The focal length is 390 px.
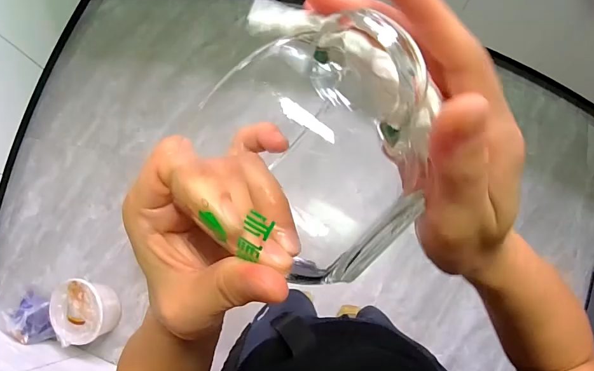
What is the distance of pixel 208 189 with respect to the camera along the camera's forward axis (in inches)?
5.70

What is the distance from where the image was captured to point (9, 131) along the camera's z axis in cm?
135.8

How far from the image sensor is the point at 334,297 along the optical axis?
50.89 inches

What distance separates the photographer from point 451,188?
0.13m

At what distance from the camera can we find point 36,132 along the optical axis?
1525 millimetres

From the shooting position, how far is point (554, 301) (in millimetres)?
214

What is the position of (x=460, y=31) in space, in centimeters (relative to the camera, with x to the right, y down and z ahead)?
(5.6, -5.6, 11.9)

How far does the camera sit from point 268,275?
0.456 ft

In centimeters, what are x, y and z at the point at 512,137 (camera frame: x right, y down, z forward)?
(8.1, -2.2, 13.1)

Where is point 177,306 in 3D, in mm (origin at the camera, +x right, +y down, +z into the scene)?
(-52, 51, 156)

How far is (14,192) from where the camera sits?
1431mm

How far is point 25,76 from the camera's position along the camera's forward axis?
136.8cm
